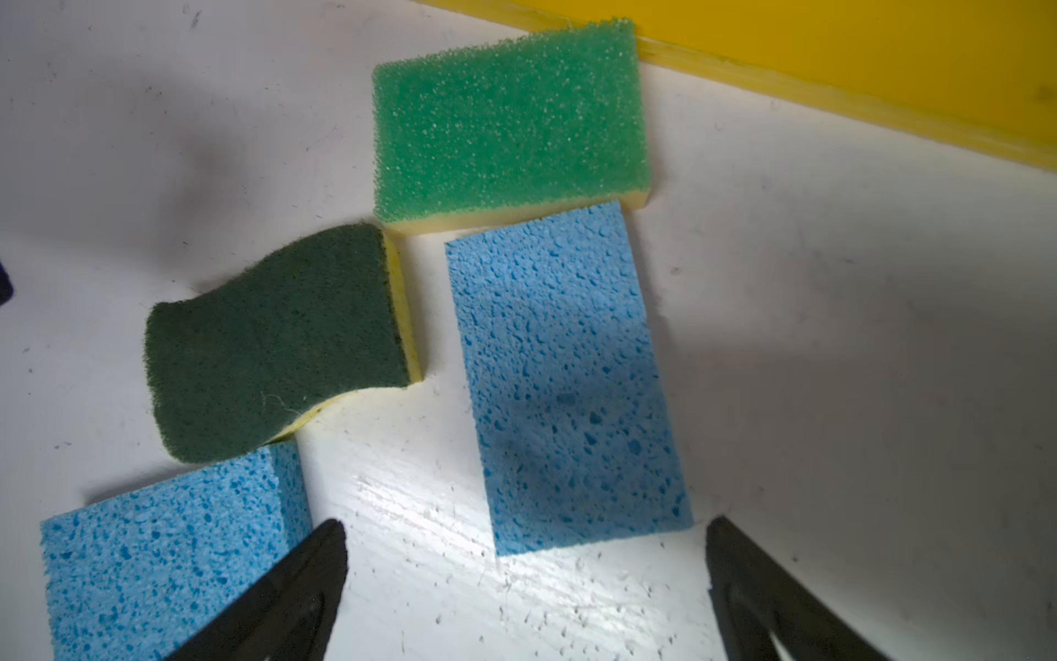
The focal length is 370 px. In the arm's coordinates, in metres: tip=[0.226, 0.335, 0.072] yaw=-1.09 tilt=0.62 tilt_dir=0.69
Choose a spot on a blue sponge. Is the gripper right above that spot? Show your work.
Blue sponge: pixel (570, 411)
Going straight down, the gripper lands at: (542, 484)
Error right in the picture ≈ 0.011 m
Error up in the picture ≈ 0.026 m
Picture right, in the arm's axes = (cos(yaw), sin(yaw)) = (cos(-1.09), sin(-1.09)) = (0.462, -0.887)
Picture up, in the arm's axes = (-sin(yaw), cos(yaw)) = (0.887, 0.462)
Move = error right × picture right + error up × picture up = 0.011 × (0.462, -0.887) + 0.026 × (0.887, 0.462) = (0.028, 0.002) m
Target = tip + move = (0.226, 0.335) + (0.028, 0.002) = (0.254, 0.337) m
Length of the move = √(0.028² + 0.002²) = 0.028 m
Lined up (within 0.02 m)? 0.028 ≥ 0.02, so no
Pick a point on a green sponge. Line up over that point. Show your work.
Green sponge: pixel (512, 125)
Going straight down, the gripper lands at: (542, 484)
Error right in the picture ≈ -0.010 m
Error up in the picture ≈ 0.135 m
Picture right, in the arm's axes = (cos(yaw), sin(yaw)) = (cos(-1.09), sin(-1.09)) = (0.462, -0.887)
Picture up, in the arm's axes = (-sin(yaw), cos(yaw)) = (0.887, 0.462)
Move = error right × picture right + error up × picture up = -0.010 × (0.462, -0.887) + 0.135 × (0.887, 0.462) = (0.115, 0.071) m
Target = tip + move = (0.226, 0.335) + (0.115, 0.071) = (0.341, 0.406) m
Length of the move = √(0.115² + 0.071²) = 0.135 m
Lined up before the move (within 0.02 m)? 0.135 ≥ 0.02, so no
